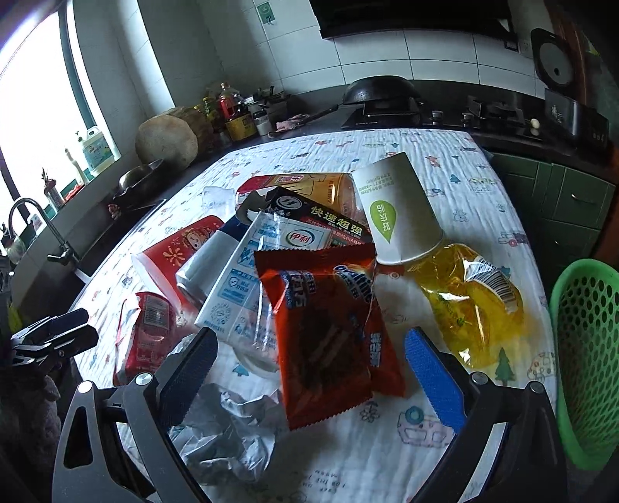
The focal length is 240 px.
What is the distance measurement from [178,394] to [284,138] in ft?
2.646

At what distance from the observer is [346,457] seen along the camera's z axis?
0.112 m

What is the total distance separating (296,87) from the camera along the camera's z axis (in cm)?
94.6

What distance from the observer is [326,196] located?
23.0cm

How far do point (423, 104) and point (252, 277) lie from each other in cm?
105.3

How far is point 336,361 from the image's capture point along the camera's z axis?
128 millimetres

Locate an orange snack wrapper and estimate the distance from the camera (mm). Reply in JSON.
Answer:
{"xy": [325, 329], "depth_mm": 129}

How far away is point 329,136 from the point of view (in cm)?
56.7

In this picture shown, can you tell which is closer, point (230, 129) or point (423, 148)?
point (423, 148)

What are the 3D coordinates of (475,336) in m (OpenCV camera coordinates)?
(0.109, 0.048, 0.123)

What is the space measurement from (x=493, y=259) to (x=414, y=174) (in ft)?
0.389

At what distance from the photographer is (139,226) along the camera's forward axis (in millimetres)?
532

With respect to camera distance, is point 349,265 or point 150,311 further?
point 150,311

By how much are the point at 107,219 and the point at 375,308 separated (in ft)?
3.593

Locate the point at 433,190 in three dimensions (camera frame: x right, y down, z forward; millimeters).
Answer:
(172, -101, 284)

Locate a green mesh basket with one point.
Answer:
(588,355)

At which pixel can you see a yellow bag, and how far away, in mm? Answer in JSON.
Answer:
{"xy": [471, 305], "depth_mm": 127}

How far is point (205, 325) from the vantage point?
0.142 m

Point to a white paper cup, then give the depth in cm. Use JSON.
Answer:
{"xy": [394, 209], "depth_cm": 17.0}

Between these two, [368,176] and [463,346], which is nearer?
[463,346]

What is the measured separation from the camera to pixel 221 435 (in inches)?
4.50
